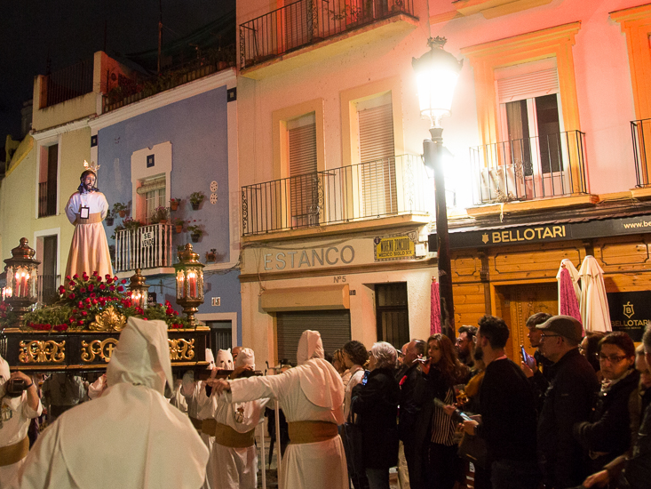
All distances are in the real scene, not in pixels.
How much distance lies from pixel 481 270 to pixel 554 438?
6.95 metres

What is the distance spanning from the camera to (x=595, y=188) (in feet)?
33.5

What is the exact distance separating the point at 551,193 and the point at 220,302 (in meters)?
8.01

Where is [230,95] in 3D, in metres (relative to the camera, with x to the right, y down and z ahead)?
(-2.24, -3.53, 15.27)

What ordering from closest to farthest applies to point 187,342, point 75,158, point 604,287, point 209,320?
point 187,342 → point 604,287 → point 209,320 → point 75,158

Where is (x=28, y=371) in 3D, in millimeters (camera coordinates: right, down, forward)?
(-2401, 1030, 5365)

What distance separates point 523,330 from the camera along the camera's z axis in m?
10.7

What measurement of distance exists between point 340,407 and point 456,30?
8488 millimetres

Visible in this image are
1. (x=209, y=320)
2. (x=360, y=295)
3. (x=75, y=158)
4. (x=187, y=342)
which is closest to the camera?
(x=187, y=342)

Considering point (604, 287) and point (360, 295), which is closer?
point (604, 287)

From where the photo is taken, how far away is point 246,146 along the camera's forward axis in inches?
587

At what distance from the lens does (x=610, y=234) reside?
942cm

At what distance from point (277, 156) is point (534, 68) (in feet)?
19.4

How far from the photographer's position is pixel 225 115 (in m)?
15.4

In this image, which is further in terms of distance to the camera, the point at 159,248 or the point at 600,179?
the point at 159,248

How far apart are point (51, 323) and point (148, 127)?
12.1 m

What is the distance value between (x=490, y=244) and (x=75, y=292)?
267 inches

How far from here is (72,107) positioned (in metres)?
18.8

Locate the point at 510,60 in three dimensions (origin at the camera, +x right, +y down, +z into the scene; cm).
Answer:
(332, -330, 1115)

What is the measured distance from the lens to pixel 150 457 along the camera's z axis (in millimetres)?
3175

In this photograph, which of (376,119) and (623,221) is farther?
(376,119)

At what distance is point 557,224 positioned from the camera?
9.86m

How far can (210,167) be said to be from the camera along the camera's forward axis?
15492 millimetres
